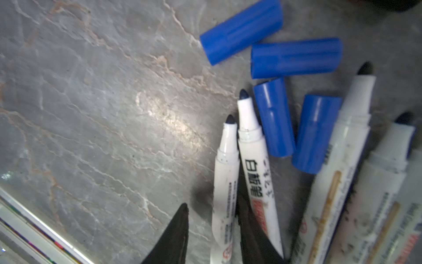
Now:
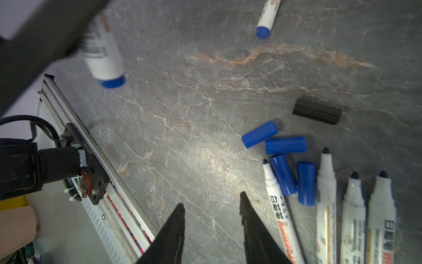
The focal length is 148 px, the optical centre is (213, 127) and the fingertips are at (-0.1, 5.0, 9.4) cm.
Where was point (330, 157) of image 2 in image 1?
[371, 82]
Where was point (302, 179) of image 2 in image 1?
[311, 127]
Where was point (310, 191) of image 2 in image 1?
[319, 149]
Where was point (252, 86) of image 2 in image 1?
out of view
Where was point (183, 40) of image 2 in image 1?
out of view
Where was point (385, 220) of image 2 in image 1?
out of view
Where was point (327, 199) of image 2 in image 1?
[341, 161]
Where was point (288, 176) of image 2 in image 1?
[284, 123]
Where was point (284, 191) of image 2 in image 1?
[273, 150]
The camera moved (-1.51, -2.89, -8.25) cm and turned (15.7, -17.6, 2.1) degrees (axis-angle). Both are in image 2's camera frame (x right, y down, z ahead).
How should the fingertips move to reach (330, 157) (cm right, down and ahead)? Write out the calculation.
Same point in image 1: (371, 82)
Lens distortion: small
With the camera's turn undone = (371, 82) rotated by (-15.7, 17.6, -2.1) degrees = (498, 102)
Disparity in x = 498 - 330 = 168 px
Pixels from centre = 498 - 213 = 285 px
Depth = (focal length × move right - pixels from centre × move ahead) / disparity = (148 × (-1.51) - 285 × (-8.25)) / 168 = (-223.48 - (-2351.25)) / 168 = 2127.77 / 168 = 12.7 cm
Right of the camera ≈ 10.0 cm
Down from the camera ≈ 2.4 cm
From the fingertips = (right, down, depth) - fingertips = (10.0, 2.4, 12.7) - (-0.1, 5.0, 9.4) = (10.1, -2.6, 3.3) cm
Between the fingers? no
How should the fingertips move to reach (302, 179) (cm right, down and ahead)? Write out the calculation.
Same point in image 1: (311, 127)
Lens distortion: small
With the camera's turn undone = (311, 127) rotated by (-15.7, 17.6, -2.1) degrees = (405, 170)
Disparity in x = 405 - 302 = 103 px
Pixels from centre = 405 - 213 = 192 px
Depth = (focal length × move right - pixels from centre × move ahead) / disparity = (148 × (-1.51) - 192 × (-8.25)) / 103 = (-223.48 - (-1584)) / 103 = 1360.52 / 103 = 13.2 cm
Right of the camera ≈ 7.9 cm
Down from the camera ≈ 4.4 cm
From the fingertips = (right, down, depth) - fingertips = (7.9, 4.4, 13.2) - (-0.1, 5.0, 9.4) = (8.0, -0.6, 3.8) cm
Between the fingers? no
